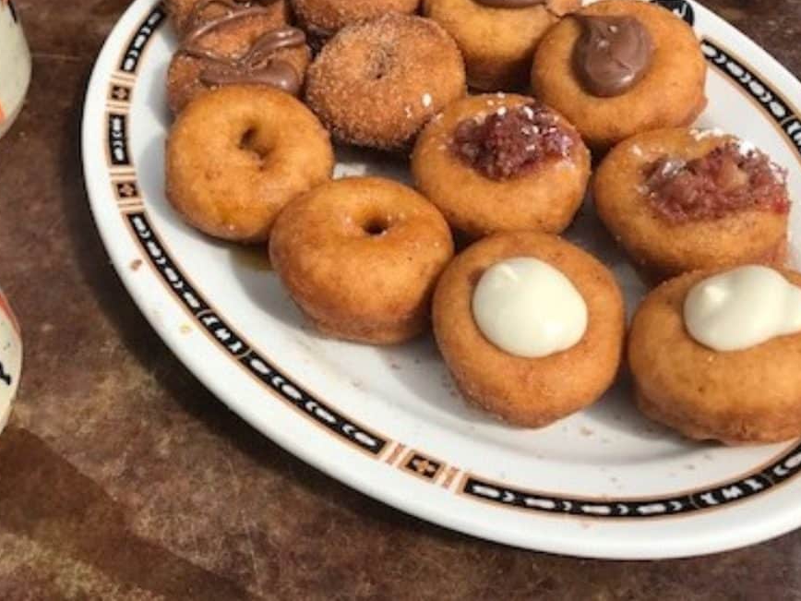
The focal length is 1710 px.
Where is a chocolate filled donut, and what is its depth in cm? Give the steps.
Position in the image: (620, 70)
Opposite edges: (534, 66), (704, 73)
Apparent size = sqrt((704 - 534)**2 + (73 - 66)**2) = 170 px
Actual size ~ 5.3 cm
Depth = focal length * actual size / apparent size = 1710 * 5.3 / 170 = 53.3 cm
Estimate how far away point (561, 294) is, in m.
0.468
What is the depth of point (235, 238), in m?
0.523
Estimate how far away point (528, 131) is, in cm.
51.1
